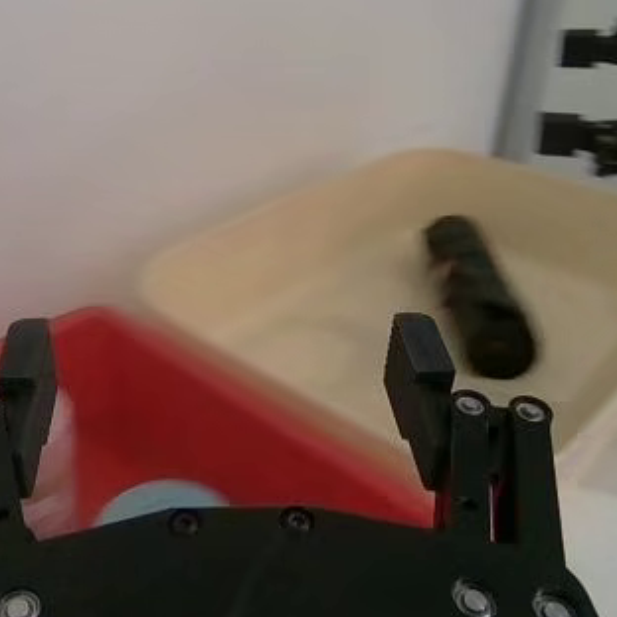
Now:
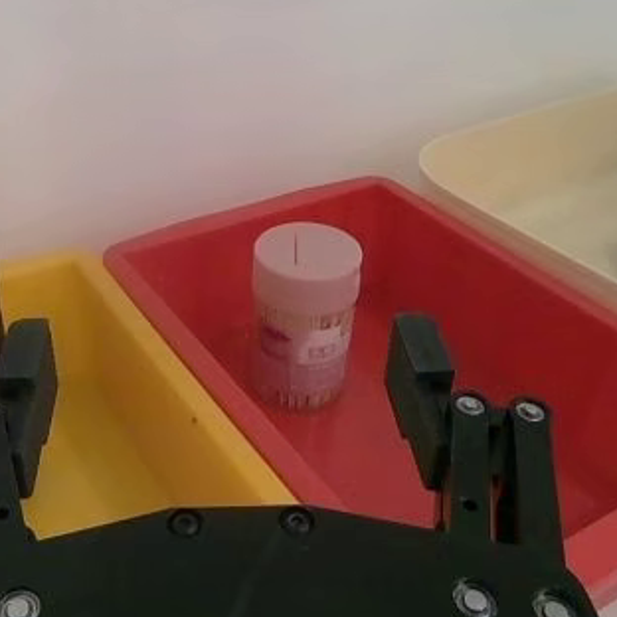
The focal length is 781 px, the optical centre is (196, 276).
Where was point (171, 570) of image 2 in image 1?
on the gripper
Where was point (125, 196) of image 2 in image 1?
out of view
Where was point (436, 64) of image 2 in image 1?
[155, 177]
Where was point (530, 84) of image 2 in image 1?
[254, 183]
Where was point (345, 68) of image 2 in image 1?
[56, 194]
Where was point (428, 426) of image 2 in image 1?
on the gripper
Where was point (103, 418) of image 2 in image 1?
out of view
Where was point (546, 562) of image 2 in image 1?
on the gripper
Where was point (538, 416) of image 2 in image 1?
on the gripper
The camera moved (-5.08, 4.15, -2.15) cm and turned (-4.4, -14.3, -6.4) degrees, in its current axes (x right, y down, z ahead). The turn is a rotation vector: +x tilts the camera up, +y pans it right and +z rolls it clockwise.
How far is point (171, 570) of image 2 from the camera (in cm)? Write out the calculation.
Same point in image 1: it moves with the camera, so can't triangulate
Estimated depth ~ 11.3 cm
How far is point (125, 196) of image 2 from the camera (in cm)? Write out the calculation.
Same point in image 1: out of view, so can't triangulate
Estimated depth ~ 43.0 cm
